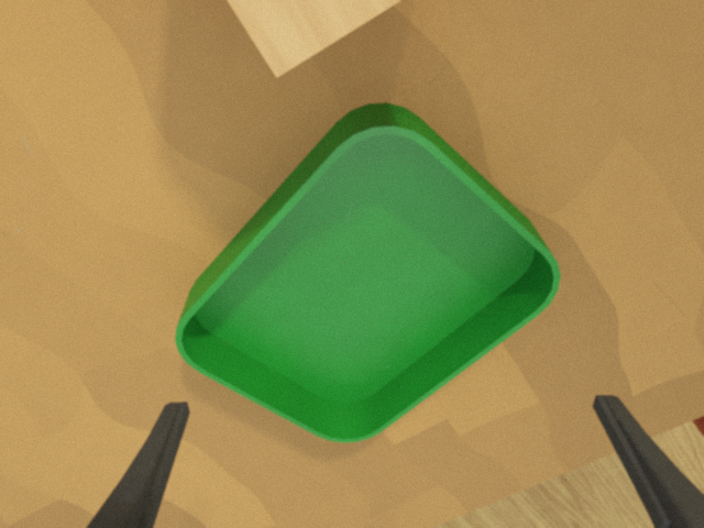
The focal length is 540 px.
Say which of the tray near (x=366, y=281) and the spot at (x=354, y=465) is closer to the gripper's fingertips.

The tray near (x=366, y=281) is closer.

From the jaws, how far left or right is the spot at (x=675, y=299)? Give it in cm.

Best guess: 15.5 cm right.

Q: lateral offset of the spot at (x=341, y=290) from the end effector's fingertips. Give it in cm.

Estimate: 1.4 cm left.

